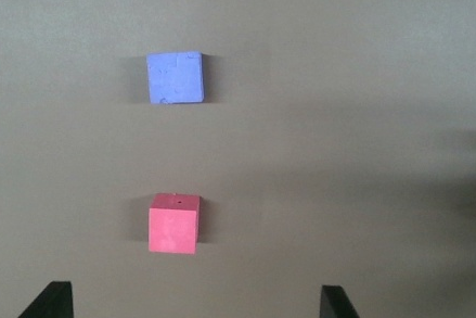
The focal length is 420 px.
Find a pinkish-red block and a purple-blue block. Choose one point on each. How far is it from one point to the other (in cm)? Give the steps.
Pinkish-red block: at (172, 218), depth ≈ 52.7 cm
Purple-blue block: at (175, 74), depth ≈ 49.2 cm
Gap across the image ≈ 17.4 cm
Depth gap = 52.7 − 49.2 = 3.5 cm
Straight-line distance = √(gap across the image² + depth gap²) = √(17.4² + 3.5²) = 17.7 cm
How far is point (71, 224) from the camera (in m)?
0.590
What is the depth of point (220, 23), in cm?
53.5
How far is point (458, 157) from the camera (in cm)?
57.0
